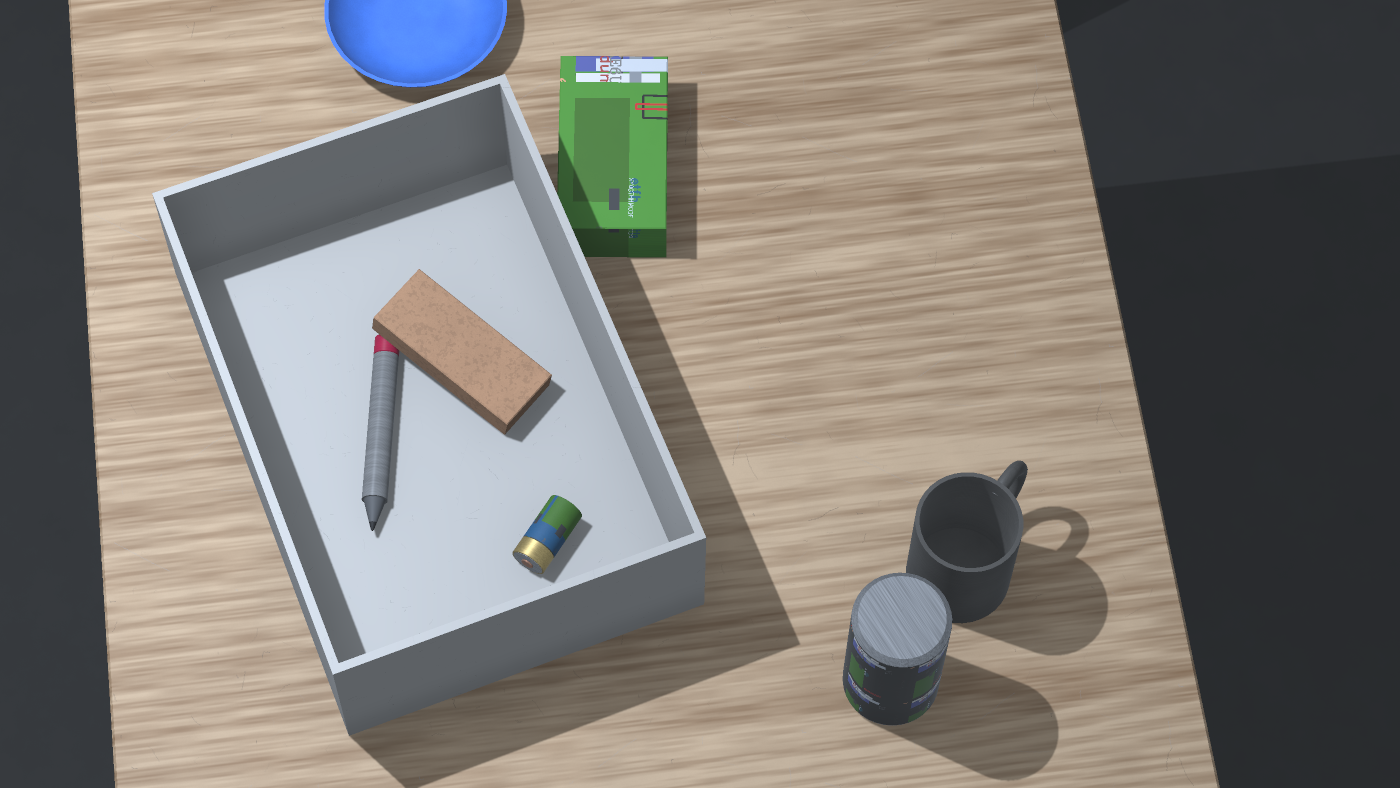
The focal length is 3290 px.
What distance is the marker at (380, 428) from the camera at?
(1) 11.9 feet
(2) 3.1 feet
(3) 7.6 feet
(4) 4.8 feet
(3) 7.6 feet
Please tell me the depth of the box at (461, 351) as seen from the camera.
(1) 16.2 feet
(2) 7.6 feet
(2) 7.6 feet
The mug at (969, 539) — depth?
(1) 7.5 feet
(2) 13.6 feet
(1) 7.5 feet
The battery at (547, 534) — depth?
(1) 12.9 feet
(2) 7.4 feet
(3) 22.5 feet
(2) 7.4 feet
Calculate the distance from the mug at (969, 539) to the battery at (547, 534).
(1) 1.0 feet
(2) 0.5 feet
(1) 1.0 feet
